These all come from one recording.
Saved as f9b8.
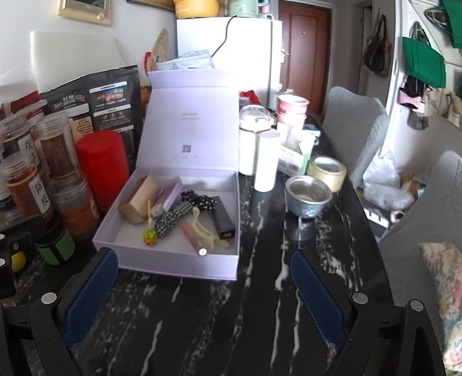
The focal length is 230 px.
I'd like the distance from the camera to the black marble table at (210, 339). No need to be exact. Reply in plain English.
The depth is 25 centimeters.
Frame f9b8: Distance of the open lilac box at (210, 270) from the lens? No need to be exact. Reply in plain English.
It's 32 centimeters away.
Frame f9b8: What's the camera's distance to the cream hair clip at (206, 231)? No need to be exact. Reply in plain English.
38 centimeters or so.
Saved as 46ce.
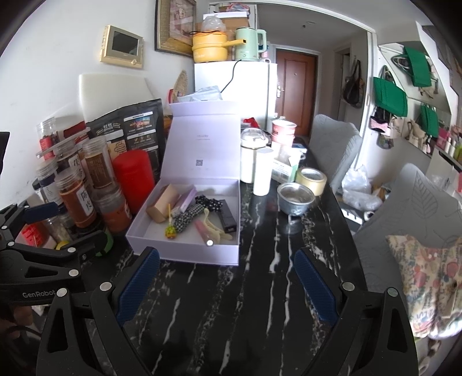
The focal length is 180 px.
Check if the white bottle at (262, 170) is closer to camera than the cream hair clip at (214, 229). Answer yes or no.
no
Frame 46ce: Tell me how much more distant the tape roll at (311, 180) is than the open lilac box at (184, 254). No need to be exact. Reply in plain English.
About 17 centimeters.
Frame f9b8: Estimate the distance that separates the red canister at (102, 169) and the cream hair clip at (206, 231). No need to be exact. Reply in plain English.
Around 22 centimeters.
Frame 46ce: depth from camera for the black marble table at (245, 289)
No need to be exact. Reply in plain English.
Looks like 28 centimeters.
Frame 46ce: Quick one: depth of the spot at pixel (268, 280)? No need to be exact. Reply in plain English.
Maybe 29 centimeters.
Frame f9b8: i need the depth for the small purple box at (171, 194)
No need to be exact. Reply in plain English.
The small purple box at (171, 194) sits about 42 centimeters away.
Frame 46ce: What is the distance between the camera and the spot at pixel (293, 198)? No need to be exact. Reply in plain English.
It's about 47 centimeters away.
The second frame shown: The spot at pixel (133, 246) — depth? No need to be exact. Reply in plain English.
32 centimeters, roughly.
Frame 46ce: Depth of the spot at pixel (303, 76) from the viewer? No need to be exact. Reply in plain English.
About 284 centimeters from the camera.
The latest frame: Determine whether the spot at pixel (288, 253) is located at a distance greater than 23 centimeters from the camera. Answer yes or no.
yes
